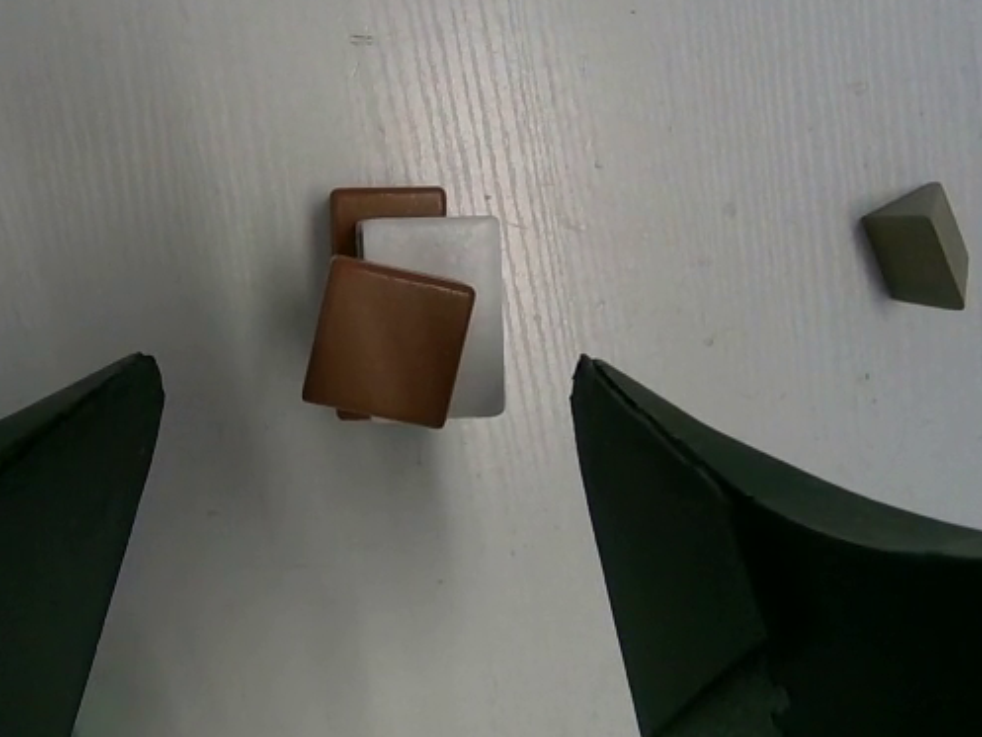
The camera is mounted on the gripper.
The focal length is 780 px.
### For the brown block seen at <390, 336>, what's the left/right correction for the gripper?
About 5 millimeters to the right.

### The brown block seen at <390, 336>: still ahead of the fingertips after they advance 20 millimeters in the direction they face? True or false?
False.

